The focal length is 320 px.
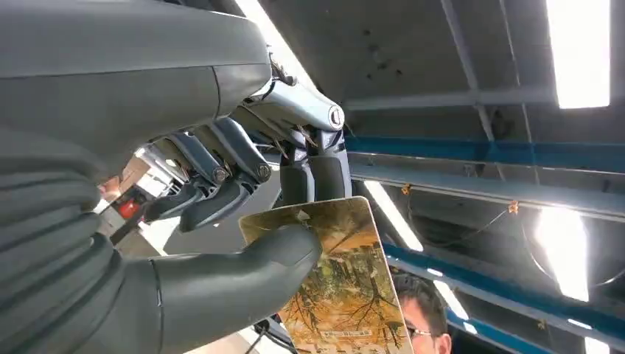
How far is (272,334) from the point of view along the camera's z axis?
479 millimetres
